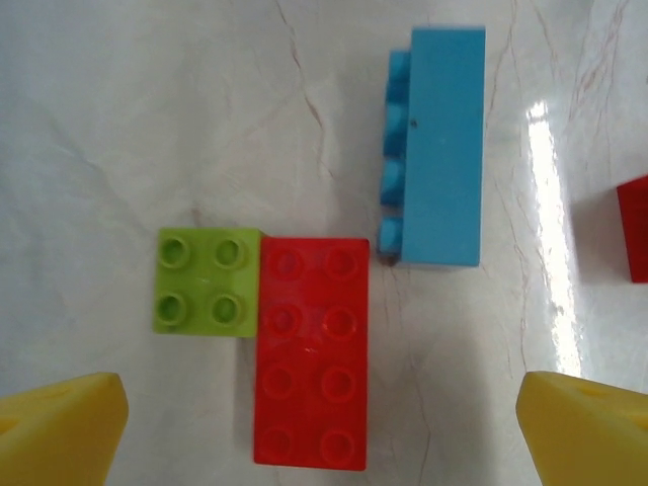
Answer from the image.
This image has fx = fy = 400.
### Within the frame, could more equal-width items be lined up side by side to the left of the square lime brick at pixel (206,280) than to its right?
No

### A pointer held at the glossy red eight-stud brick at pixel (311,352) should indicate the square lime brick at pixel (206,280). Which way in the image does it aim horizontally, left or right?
Left

